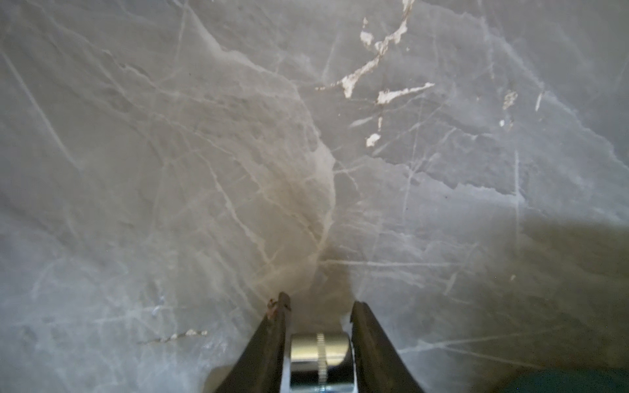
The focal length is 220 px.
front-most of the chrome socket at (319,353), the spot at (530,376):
The chrome socket at (319,353)
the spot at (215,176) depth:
98 mm
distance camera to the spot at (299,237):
101 mm
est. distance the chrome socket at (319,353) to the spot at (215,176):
81 mm
